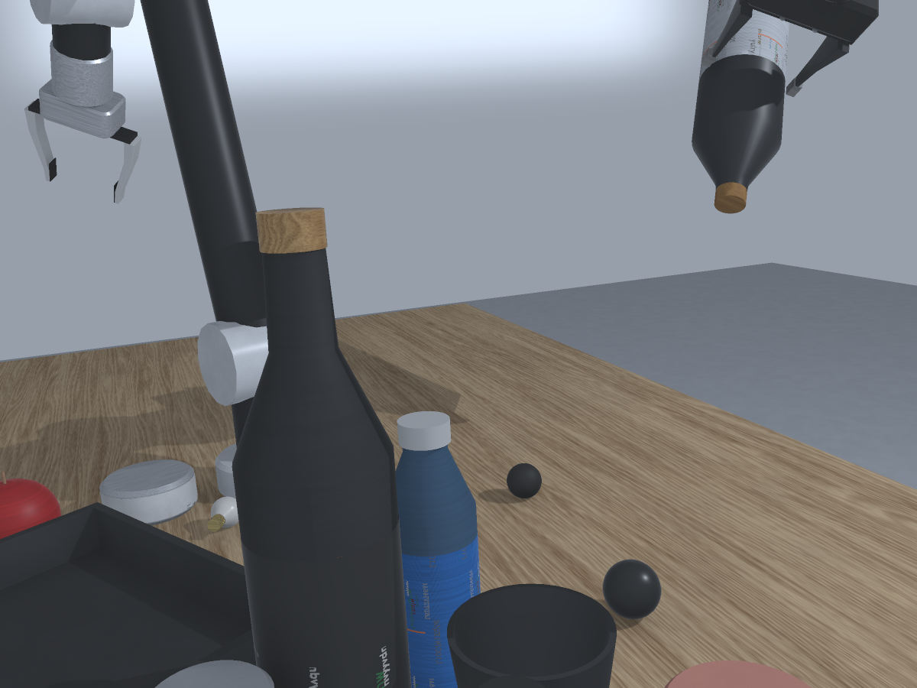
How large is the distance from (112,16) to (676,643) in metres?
0.840

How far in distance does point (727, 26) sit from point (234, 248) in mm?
528

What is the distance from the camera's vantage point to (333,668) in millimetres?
381

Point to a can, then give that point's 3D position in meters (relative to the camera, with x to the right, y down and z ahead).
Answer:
(151, 490), at (-0.278, 0.133, 0.753)

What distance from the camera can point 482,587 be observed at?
626 mm

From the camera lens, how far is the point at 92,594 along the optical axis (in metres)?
0.639

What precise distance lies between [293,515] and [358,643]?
0.071 metres

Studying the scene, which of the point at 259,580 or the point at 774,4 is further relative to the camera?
the point at 774,4

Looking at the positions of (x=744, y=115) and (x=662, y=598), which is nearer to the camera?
(x=662, y=598)

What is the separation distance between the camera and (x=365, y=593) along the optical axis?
38.0 centimetres

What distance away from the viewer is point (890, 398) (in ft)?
10.284

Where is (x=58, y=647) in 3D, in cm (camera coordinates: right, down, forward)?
(-27.6, 20.9, 57.2)

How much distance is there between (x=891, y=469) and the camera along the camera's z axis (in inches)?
98.47

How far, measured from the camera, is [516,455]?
882mm

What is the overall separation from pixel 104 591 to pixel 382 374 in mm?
614

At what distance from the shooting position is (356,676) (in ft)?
1.265

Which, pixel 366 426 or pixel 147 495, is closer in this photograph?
pixel 366 426

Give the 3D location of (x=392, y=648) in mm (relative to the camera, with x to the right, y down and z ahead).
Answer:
(-32, 146, 398)
